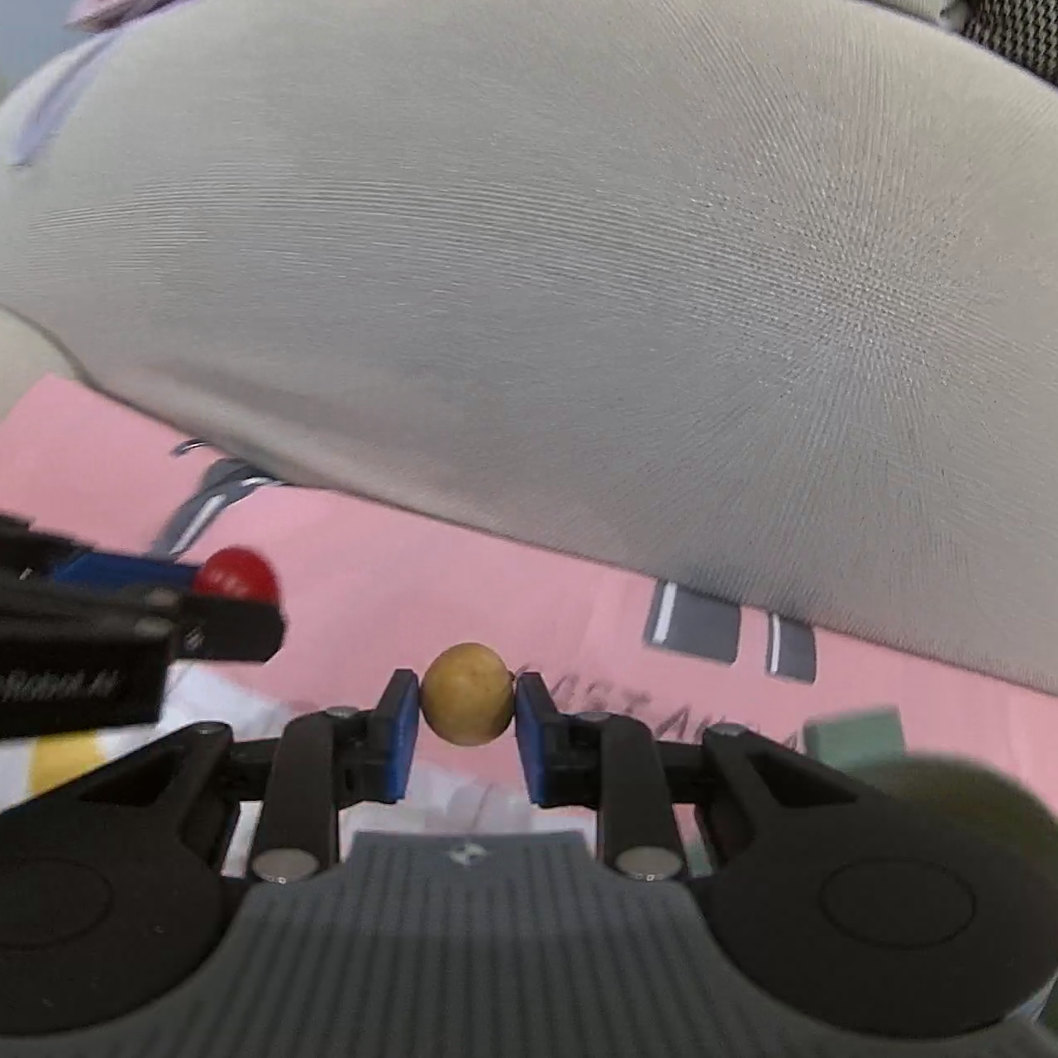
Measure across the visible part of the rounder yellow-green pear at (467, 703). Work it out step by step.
Real size ≈ 2.5 cm
Edge pixels: (467, 642), (467, 745)
Size in the image = 745 - 642 = 103 px
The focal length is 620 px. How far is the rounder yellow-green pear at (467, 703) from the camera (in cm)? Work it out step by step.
Distance from the camera = focal length * real size / size in the image = 620 * 2.5 / 103 = 15.0 cm
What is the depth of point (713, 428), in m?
0.25
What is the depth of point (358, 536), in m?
0.34
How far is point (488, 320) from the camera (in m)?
0.27
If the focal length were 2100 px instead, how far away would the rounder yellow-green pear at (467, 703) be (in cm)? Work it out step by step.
Distance from the camera = focal length * real size / size in the image = 2100 * 2.5 / 103 = 51.0 cm
